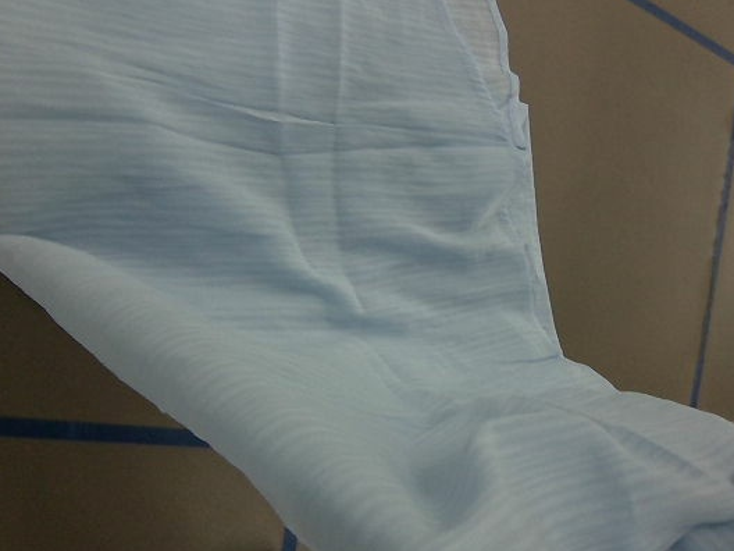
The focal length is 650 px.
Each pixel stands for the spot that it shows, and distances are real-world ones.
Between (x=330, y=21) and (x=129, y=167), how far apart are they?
155 millimetres

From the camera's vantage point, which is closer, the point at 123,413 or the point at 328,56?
the point at 123,413

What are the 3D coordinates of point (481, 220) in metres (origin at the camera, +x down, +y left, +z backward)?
(-0.041, -0.085, -0.476)

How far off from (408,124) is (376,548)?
0.967 ft

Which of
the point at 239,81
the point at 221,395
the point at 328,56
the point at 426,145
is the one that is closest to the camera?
the point at 221,395

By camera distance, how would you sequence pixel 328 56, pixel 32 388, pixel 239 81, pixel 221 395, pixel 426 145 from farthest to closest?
pixel 426 145 → pixel 328 56 → pixel 239 81 → pixel 32 388 → pixel 221 395

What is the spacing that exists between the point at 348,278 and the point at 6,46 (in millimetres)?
227

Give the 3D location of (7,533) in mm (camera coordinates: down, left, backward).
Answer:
(135, 188, -344)

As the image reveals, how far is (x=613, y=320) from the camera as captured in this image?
1.818 feet

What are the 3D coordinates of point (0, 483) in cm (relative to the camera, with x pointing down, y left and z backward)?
(10.8, 19.0, -34.1)

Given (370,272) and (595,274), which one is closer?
(370,272)

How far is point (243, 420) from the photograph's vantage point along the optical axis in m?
0.247

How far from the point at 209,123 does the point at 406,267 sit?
0.161 m

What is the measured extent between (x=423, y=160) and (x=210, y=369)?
24.0 centimetres

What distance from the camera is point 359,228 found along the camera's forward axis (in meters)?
0.426

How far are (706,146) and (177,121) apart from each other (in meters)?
0.491

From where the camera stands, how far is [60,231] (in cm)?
34.4

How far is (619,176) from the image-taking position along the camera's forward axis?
0.548 metres

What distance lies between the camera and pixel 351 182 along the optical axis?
0.421m

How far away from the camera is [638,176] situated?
1.835ft

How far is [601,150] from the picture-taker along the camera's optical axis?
53.6cm

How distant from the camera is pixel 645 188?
1.854 feet
